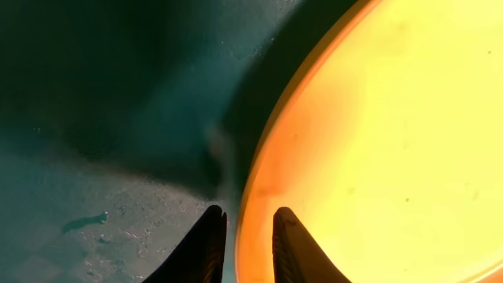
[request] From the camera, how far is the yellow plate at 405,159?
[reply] 11.0 cm
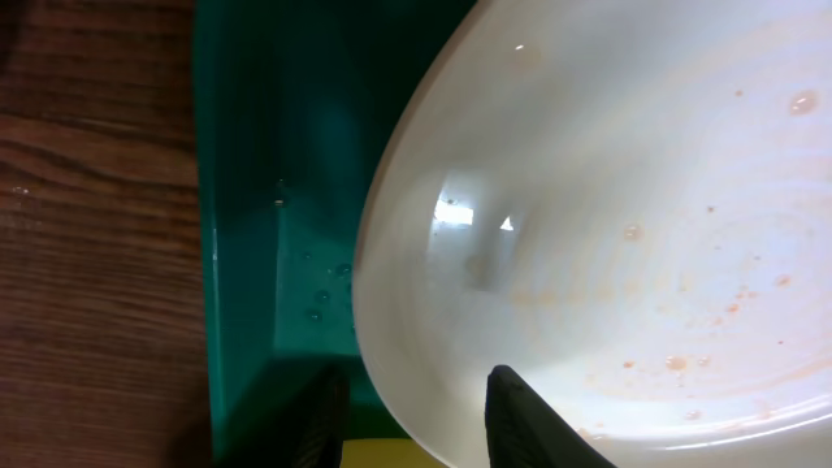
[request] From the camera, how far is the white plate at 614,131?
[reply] 9.3 cm
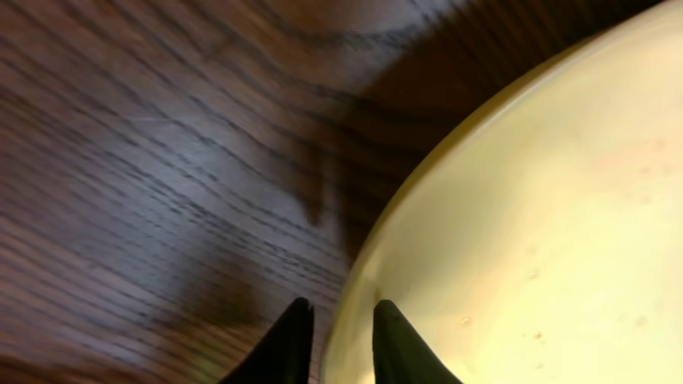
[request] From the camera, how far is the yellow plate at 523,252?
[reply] 10.1 cm
